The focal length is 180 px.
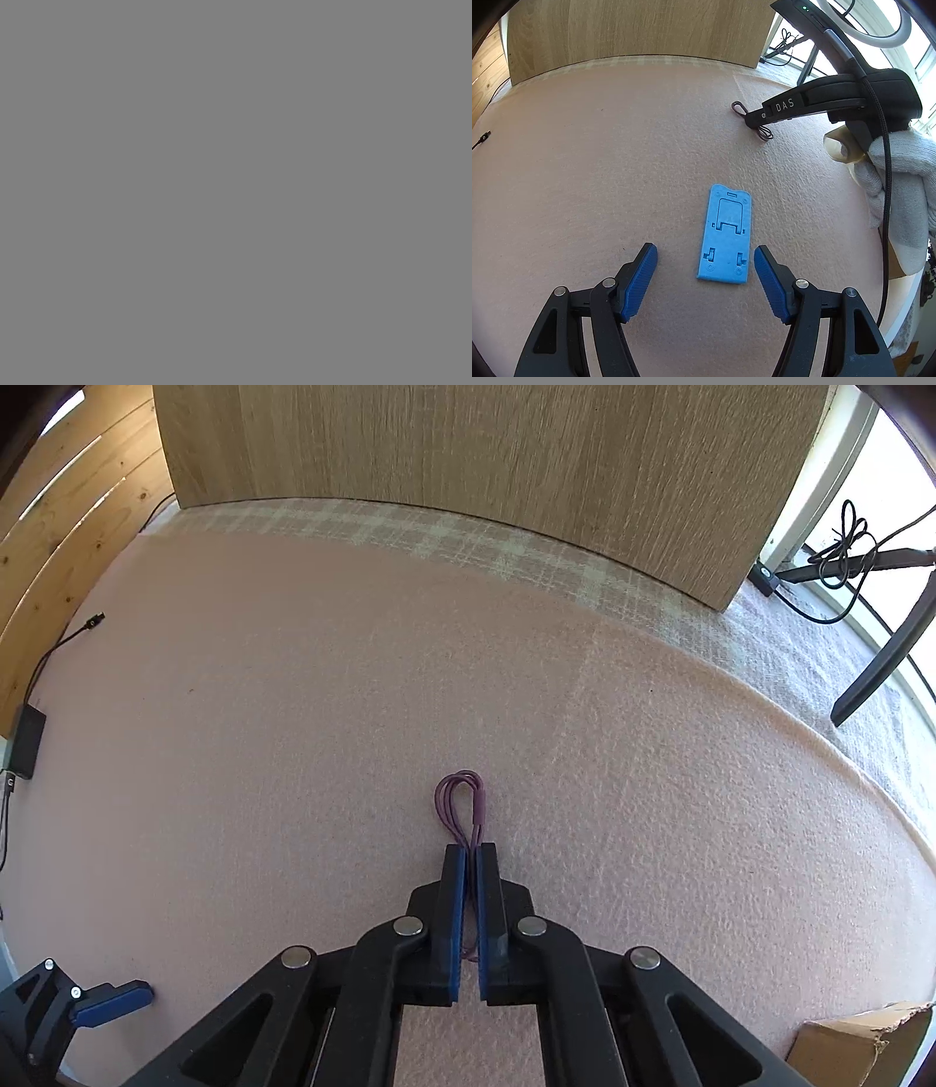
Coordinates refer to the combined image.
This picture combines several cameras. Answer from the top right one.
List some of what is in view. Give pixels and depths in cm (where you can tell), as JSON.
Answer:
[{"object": "flat blue plastic phone stand", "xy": [725, 237], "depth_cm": 13.5}, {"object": "ring light", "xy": [882, 26]}, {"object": "cord", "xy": [739, 107]}]

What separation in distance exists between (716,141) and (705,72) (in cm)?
16.3

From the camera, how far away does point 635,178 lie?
5.77 inches

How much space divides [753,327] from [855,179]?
15.0 cm

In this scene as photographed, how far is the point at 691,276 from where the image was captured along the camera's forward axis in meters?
0.12

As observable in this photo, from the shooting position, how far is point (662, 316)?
0.334ft

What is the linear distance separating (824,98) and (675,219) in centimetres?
14.2

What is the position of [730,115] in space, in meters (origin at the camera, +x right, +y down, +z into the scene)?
(0.033, -0.092, 0.213)

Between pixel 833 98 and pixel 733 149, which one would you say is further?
pixel 733 149

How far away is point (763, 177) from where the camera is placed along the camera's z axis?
17.7cm

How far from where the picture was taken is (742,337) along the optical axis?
10.3 centimetres

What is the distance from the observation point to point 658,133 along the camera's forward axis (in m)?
0.17

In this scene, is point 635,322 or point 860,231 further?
point 860,231

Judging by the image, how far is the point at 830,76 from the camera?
3.15 inches

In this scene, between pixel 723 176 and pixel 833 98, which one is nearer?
pixel 833 98

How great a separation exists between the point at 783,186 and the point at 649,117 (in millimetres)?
163

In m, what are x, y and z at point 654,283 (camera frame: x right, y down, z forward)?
(-0.035, 0.067, 0.112)

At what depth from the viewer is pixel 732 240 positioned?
0.441 ft
